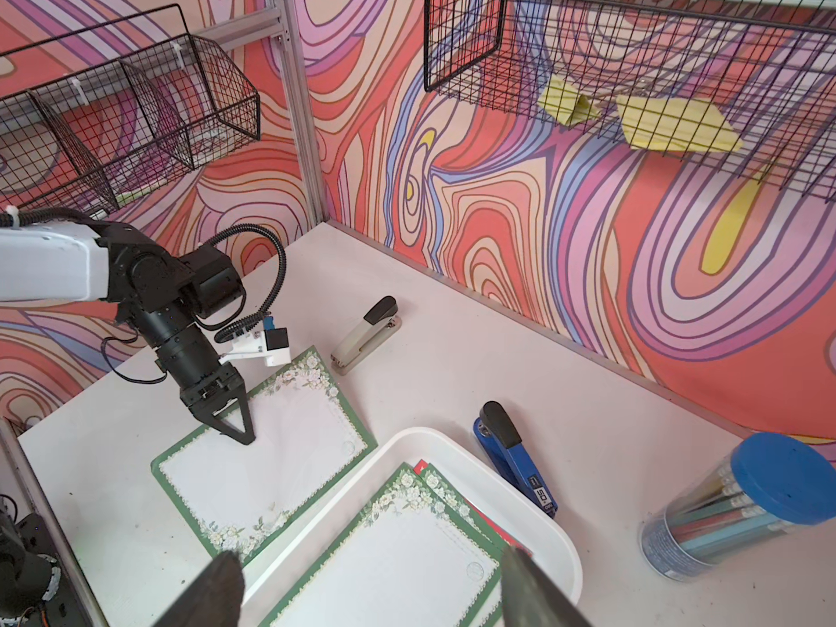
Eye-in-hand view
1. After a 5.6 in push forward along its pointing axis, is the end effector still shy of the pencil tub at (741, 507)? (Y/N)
Y
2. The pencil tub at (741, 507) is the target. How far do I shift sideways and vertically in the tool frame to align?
right: 12.2 in; down: 6.8 in
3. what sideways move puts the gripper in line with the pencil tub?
right: 12.2 in
